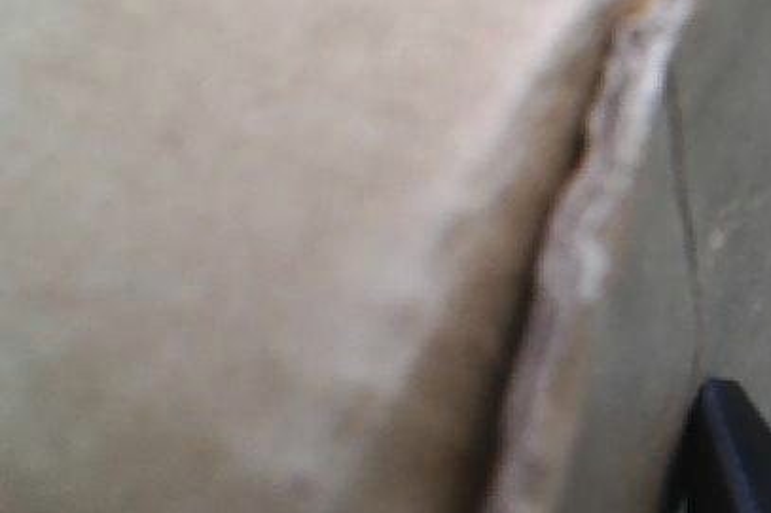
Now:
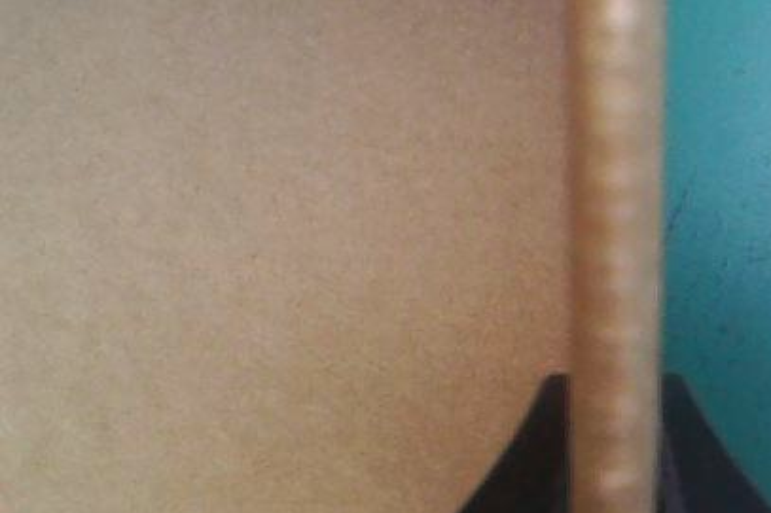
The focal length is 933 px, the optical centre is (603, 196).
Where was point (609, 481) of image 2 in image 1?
moved
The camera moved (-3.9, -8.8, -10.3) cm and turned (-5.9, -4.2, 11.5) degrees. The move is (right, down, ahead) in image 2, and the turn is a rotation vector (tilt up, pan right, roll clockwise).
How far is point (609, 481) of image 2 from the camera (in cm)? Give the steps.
In image 1: it moved, so can't triangulate
Depth ≈ 8.3 cm
